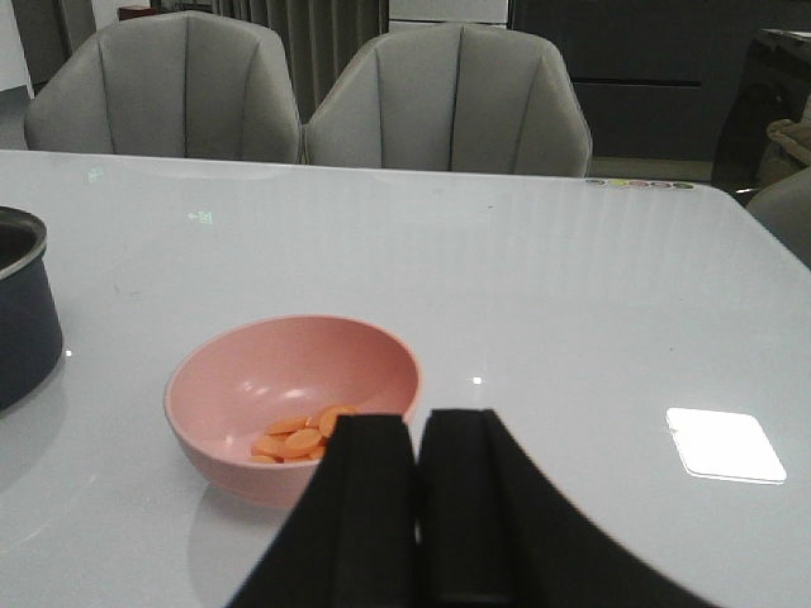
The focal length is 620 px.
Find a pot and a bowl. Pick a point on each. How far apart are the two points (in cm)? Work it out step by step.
Pot: at (29, 322), depth ~ 39.0 cm
Bowl: at (269, 370), depth ~ 38.7 cm
Gap across the image ~ 15.2 cm
Depth gap = 39.0 - 38.7 = 0.3 cm
Distance = sqrt(gap across the image**2 + depth gap**2) = sqrt(15.2**2 + 0.3**2) = 15.2 cm
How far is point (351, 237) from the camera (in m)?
0.64
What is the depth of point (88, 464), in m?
0.35
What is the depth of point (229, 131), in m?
1.09
